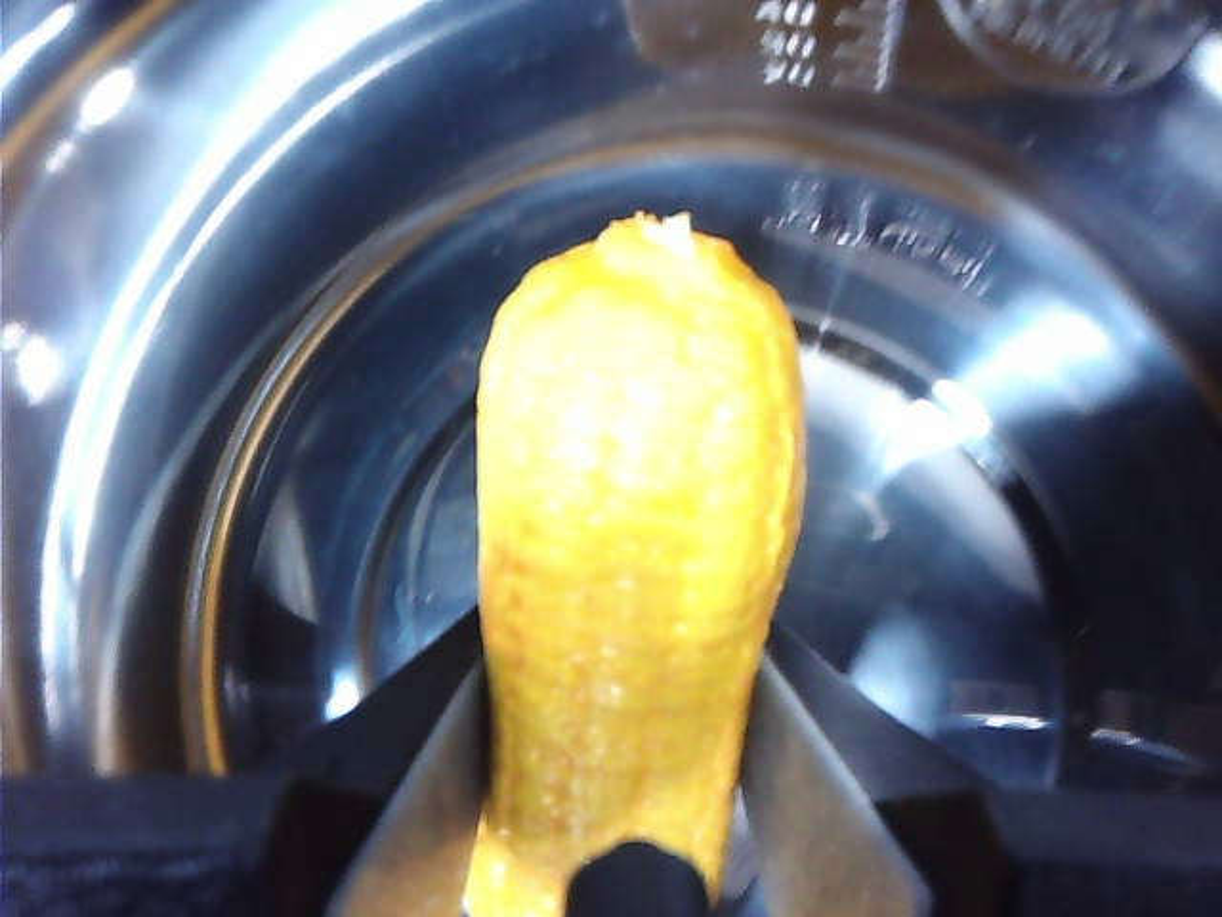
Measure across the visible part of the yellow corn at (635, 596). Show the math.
Physical span ≈ 7.2 cm
Endpoints: (629, 840), (646, 215)
Span in the image = √((646 − 629)² + (840 − 215)²) = 625 px
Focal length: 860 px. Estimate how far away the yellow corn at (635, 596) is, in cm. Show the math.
Depth = focal length × physical span / span in the image = 860 × 7.2 / 625 = 9.9 cm
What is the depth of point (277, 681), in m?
0.18
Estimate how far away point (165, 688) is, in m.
0.16
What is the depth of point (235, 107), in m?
0.13
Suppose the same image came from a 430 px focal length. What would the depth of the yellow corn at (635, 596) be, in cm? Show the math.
Depth = focal length × physical span / span in the image = 430 × 7.2 / 625 = 5.0 cm
